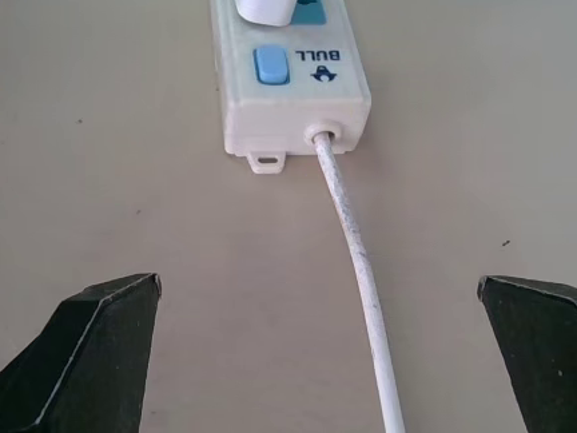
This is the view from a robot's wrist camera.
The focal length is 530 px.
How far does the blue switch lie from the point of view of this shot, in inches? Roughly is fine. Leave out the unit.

8

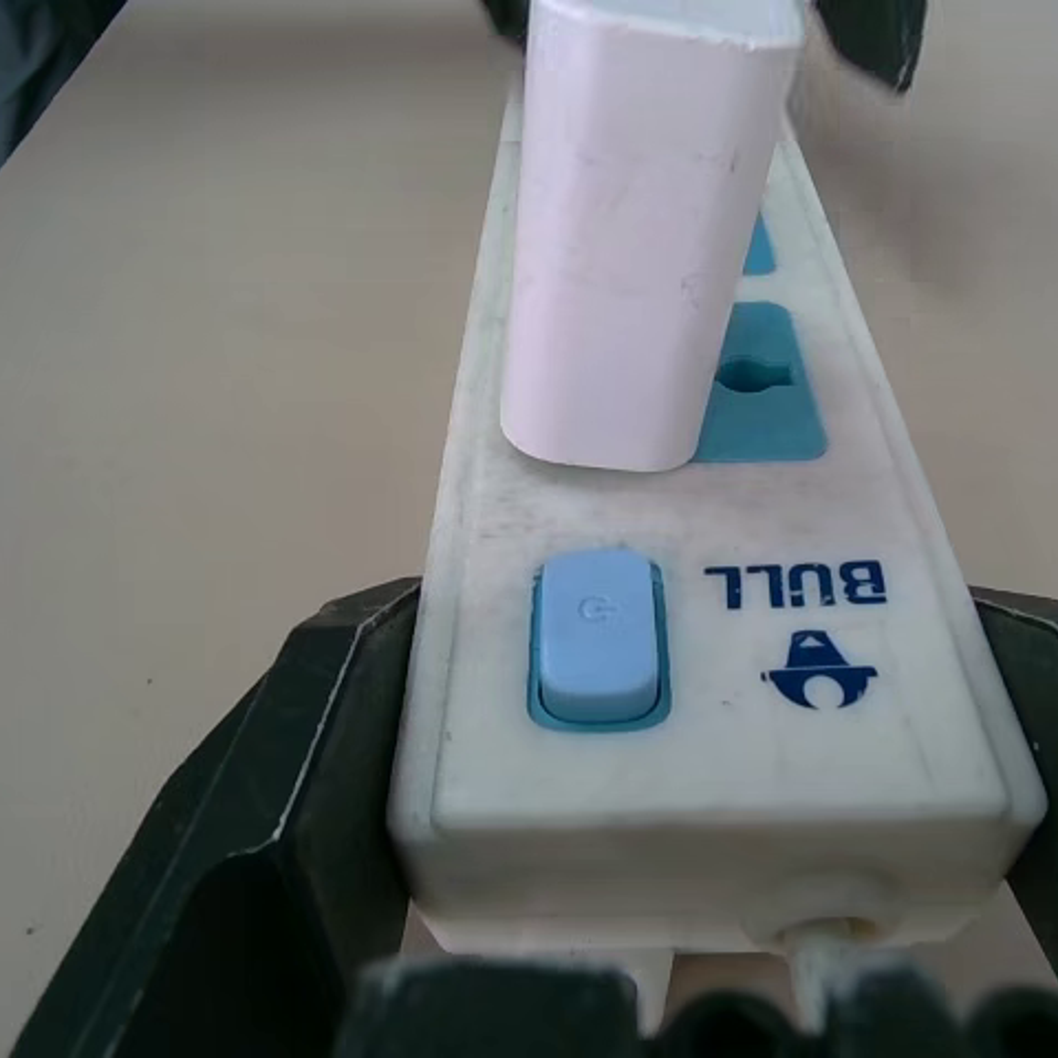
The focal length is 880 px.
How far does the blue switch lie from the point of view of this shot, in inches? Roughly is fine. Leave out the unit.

3

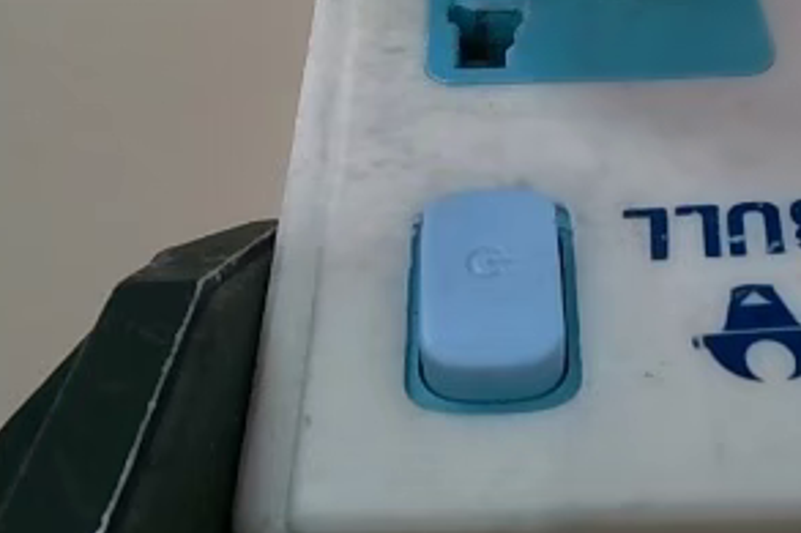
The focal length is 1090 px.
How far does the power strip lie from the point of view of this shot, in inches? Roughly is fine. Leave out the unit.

3

